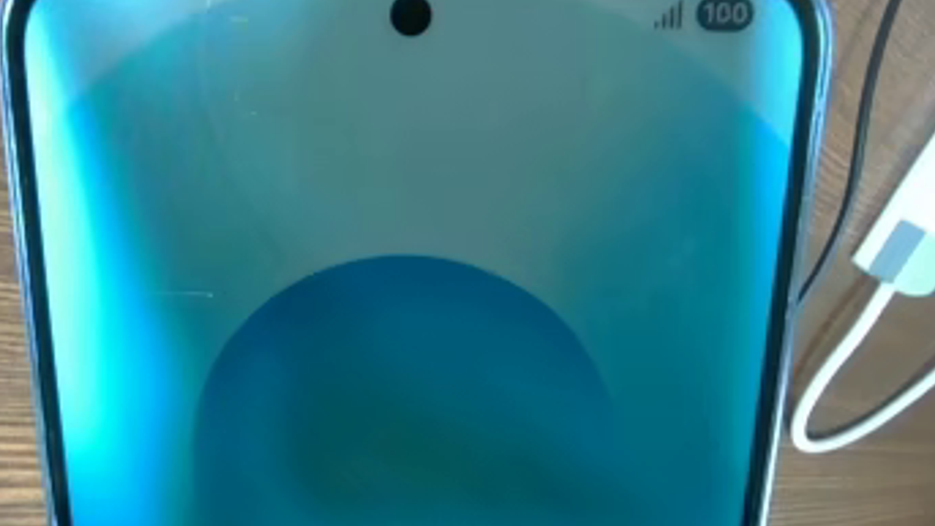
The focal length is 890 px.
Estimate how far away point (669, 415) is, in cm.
8.1
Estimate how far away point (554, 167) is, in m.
0.07
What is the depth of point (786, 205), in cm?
7.5
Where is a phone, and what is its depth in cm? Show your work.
Pixel: (410, 167)
Endpoints: (36, 380), (783, 380)
Size in the image = 783 − 36 = 747 px
Actual size ≈ 6.7 cm
Depth = focal length × actual size / size in the image = 890 × 6.7 / 747 = 8.0 cm
